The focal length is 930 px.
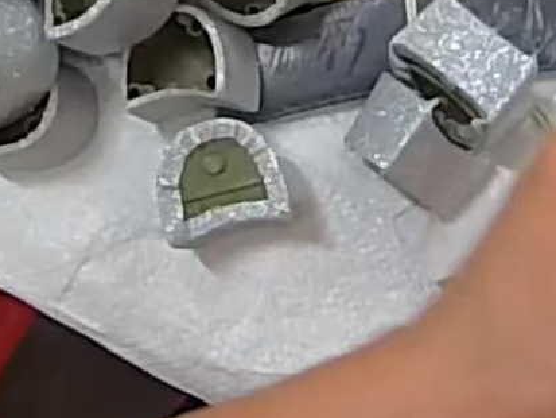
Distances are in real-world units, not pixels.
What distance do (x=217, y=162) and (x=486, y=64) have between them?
110mm

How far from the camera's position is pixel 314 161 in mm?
389

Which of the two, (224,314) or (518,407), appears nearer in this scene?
(518,407)

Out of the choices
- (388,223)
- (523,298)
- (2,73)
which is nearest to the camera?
(523,298)

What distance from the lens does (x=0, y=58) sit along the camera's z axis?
34.2cm

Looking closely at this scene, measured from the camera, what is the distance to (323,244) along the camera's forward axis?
0.386 meters

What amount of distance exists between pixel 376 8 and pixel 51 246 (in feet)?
0.547

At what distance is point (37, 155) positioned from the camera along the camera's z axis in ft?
1.297

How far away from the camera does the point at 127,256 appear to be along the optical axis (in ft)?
1.296

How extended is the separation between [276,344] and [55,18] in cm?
15.5

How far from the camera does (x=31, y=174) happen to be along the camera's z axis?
397 millimetres

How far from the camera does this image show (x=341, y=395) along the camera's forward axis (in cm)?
25.7

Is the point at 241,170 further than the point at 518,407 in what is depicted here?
Yes

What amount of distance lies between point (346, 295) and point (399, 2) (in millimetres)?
122

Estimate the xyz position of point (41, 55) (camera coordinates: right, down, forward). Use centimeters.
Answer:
(-9.0, -5.8, 35.7)

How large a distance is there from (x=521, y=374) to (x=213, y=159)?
6.67 inches

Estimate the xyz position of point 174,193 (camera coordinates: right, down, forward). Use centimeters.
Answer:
(-4.0, -0.6, 36.2)

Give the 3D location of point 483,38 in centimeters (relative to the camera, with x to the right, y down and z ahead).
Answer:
(7.6, -6.3, 33.9)

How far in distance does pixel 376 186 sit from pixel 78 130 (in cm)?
12.8

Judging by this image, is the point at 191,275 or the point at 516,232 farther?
the point at 191,275

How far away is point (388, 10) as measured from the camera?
0.377 m

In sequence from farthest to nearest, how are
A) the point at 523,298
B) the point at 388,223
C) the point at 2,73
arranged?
the point at 388,223 > the point at 2,73 > the point at 523,298

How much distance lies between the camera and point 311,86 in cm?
38.4
